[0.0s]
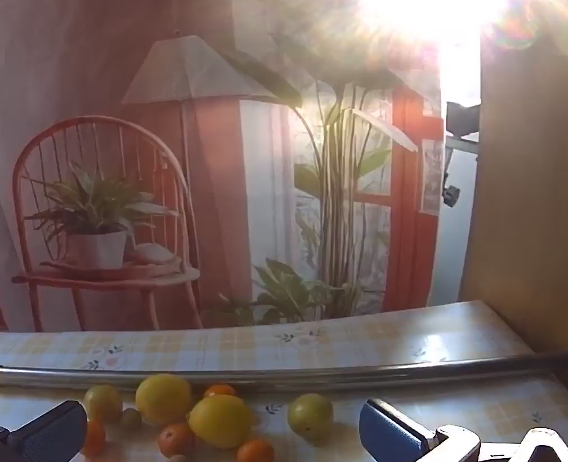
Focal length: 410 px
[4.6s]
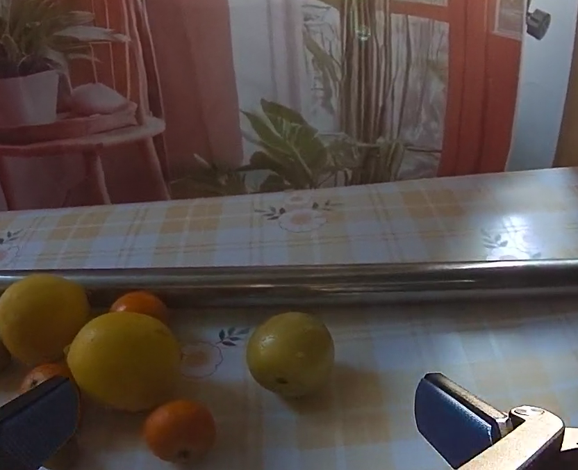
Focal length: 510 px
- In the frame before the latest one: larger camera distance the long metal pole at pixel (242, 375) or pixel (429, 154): Pixel (429, 154)
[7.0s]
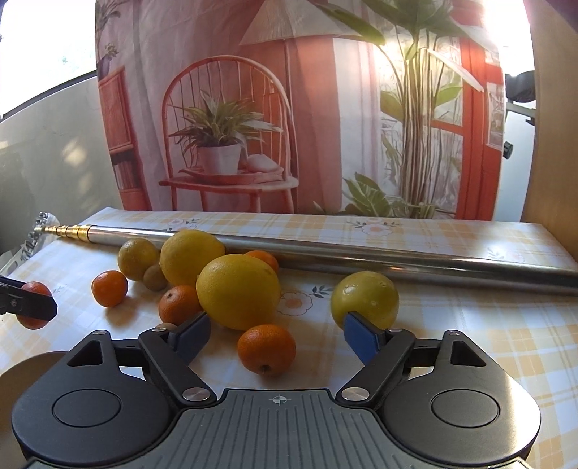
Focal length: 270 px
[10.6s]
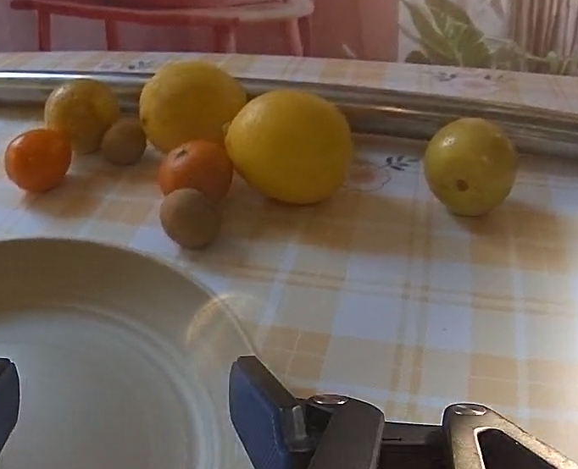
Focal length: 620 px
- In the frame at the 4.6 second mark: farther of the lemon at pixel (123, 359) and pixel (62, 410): The lemon at pixel (123, 359)
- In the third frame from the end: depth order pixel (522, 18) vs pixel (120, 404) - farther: Pixel (522, 18)
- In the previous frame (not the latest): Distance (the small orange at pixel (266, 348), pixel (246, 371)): 3 cm
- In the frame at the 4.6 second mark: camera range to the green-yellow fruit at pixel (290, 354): 26 cm
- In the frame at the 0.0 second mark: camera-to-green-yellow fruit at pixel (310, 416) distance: 38 cm
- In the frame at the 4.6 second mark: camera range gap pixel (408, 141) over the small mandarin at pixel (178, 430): 46 cm
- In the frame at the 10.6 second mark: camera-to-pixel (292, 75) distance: 47 cm
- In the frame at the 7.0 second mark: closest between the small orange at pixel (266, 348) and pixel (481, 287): The small orange at pixel (266, 348)
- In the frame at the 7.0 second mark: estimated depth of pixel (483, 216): 49 cm
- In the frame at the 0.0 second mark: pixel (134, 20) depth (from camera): 69 cm
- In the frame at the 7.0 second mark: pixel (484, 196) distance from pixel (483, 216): 5 cm
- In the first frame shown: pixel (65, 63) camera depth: 71 cm
